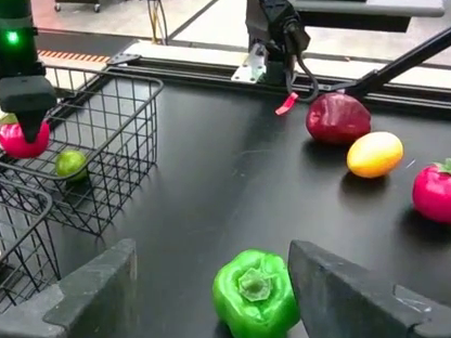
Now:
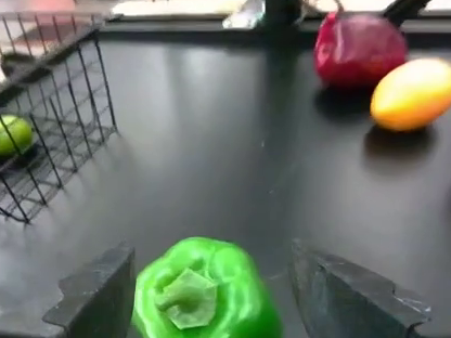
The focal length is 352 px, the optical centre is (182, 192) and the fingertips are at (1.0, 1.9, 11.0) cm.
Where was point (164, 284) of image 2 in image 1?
[237, 276]
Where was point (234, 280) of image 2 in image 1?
[279, 275]
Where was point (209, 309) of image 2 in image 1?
[267, 290]
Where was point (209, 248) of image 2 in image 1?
[263, 256]
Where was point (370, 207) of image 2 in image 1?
[346, 229]
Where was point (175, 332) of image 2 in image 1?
[247, 303]
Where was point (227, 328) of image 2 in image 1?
[279, 300]
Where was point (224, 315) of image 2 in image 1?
[276, 294]
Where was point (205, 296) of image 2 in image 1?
[264, 283]
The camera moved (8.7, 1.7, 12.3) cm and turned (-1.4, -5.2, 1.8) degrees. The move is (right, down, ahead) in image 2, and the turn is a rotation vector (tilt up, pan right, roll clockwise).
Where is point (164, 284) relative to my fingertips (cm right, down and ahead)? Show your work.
Same point in image 1: (237, 276)
Lens distortion: small
Corrected for the turn = (237, 276) rotated by (1.4, 5.2, -1.8) degrees = (272, 266)
Disparity in x = 272 - 164 = 108 px
Pixels from centre = 272 - 182 = 90 px
Depth = (focal length * move right - pixels from centre * move ahead) / disparity = (352 * 8.7 - 90 * 12.3) / 108 = (3062.4 - 1107) / 108 = 1955.4 / 108 = 18.1 cm
Right of the camera = (x - centre x) * depth / focal length = (164 - 182) * 18.1 / 352 = -0.9 cm
Down from the camera = (y - centre y) * depth / focal length = (284 - 192) * 18.1 / 352 = 4.7 cm
From the fingertips = (right, down, depth) - fingertips = (-0.9, 4.7, 18.1) - (1.0, 1.9, 11.0) = (-1.9, 2.8, 7.1) cm
Between the fingers? no
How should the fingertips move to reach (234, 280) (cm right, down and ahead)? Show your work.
Same point in image 1: (279, 275)
Lens distortion: small
Corrected for the turn = (279, 275) rotated by (1.4, 5.2, -1.8) degrees = (316, 265)
Disparity in x = 316 - 234 = 82 px
Pixels from centre = 316 - 182 = 134 px
Depth = (focal length * move right - pixels from centre * move ahead) / disparity = (352 * 8.7 - 134 * 12.3) / 82 = (3062.4 - 1648.2) / 82 = 1414.2 / 82 = 17.2 cm
Right of the camera = (x - centre x) * depth / focal length = (234 - 182) * 17.2 / 352 = 2.5 cm
Down from the camera = (y - centre y) * depth / focal length = (280 - 192) * 17.2 / 352 = 4.3 cm
From the fingertips = (right, down, depth) - fingertips = (2.5, 4.3, 17.2) - (1.0, 1.9, 11.0) = (1.5, 2.4, 6.2) cm
Between the fingers? no
